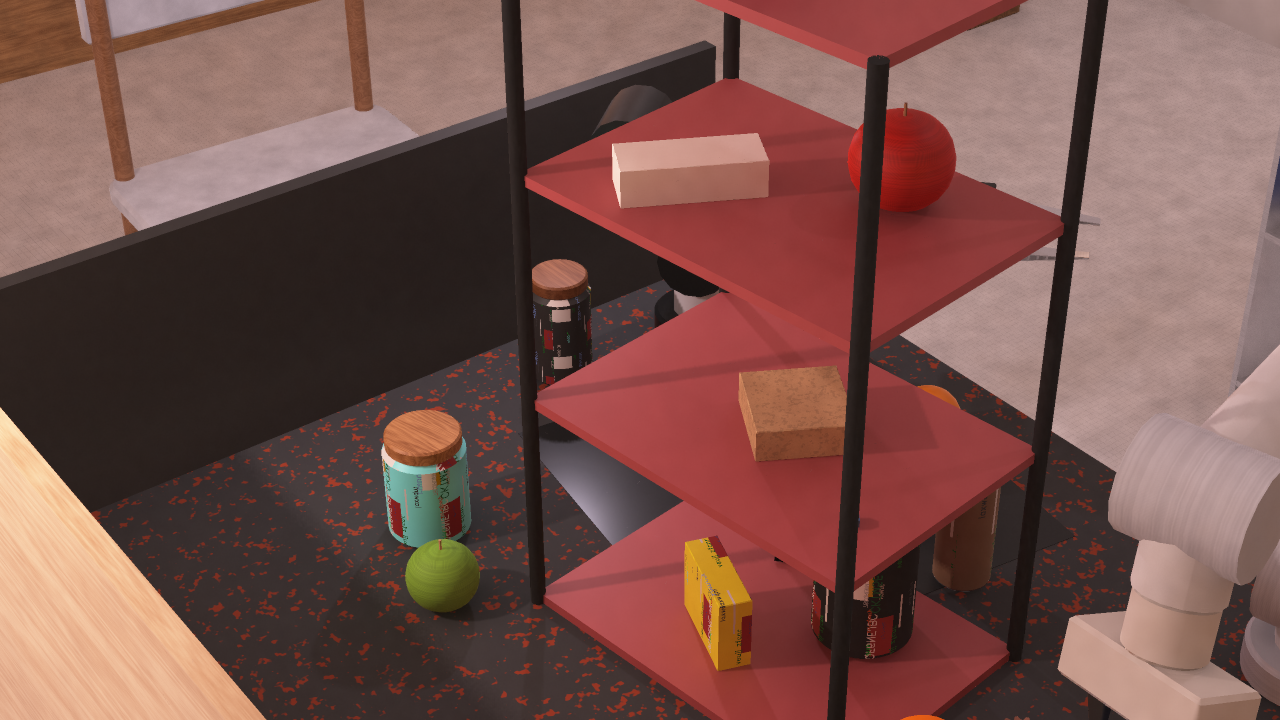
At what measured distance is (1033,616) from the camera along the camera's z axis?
5.921 feet

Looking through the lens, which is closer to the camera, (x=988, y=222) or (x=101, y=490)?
(x=988, y=222)

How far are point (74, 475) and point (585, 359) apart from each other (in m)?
0.528

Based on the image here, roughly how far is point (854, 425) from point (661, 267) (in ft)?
2.389

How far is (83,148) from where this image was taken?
391.3cm

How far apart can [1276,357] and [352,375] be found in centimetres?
107.1

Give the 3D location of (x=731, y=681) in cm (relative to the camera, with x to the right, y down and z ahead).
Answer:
(7.8, 27.5, 172.4)

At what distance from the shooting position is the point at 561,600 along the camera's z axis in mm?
1812

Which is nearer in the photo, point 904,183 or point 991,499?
point 904,183

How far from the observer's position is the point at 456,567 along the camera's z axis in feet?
5.849

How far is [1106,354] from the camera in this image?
3.295 m

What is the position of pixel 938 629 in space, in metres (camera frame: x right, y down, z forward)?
(0.263, 0.237, 1.776)

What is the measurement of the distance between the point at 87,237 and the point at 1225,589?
8.819ft

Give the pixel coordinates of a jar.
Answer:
(561, 319)

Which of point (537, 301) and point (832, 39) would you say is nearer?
point (832, 39)

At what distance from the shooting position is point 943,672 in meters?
1.731

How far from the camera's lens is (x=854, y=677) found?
1726 millimetres

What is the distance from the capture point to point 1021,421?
6.730ft
